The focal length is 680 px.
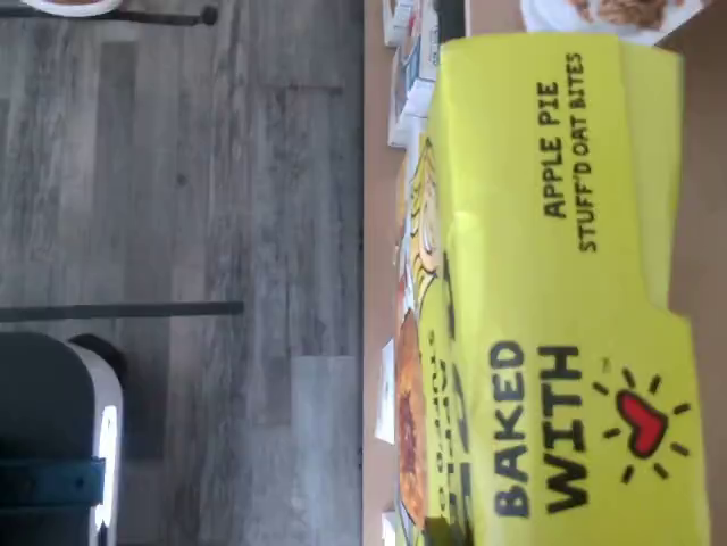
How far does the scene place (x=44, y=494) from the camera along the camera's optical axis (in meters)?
0.590

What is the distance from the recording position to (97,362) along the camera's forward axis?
27.47 inches

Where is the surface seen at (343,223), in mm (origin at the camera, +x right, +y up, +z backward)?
(-45, 94, -1034)

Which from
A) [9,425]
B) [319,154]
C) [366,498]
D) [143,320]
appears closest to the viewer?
[9,425]

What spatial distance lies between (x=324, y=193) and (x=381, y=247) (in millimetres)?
147

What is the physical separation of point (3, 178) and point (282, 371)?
19.45 inches

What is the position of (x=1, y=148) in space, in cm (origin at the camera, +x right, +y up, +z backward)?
(-54.6, 20.1, -101.3)

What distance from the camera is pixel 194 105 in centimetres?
105.1

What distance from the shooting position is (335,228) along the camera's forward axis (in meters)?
1.031

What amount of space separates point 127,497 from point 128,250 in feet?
1.125

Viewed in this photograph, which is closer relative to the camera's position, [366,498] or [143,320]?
[366,498]

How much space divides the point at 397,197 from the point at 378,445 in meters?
0.339

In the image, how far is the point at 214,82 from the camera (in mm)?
1061

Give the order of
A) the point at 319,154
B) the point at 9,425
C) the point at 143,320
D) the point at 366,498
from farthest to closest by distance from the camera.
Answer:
the point at 319,154, the point at 143,320, the point at 366,498, the point at 9,425

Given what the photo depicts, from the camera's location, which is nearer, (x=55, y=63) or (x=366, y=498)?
(x=366, y=498)

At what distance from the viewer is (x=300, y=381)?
38.61 inches

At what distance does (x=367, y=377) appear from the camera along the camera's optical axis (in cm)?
92.4

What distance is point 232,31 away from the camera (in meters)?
1.082

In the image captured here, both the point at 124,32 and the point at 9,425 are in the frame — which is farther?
the point at 124,32

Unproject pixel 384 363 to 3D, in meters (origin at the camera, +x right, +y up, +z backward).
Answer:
(0.015, -0.100, -0.882)

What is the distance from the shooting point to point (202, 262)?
100.3 cm

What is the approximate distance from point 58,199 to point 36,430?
1.589ft

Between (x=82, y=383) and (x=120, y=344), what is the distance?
342mm
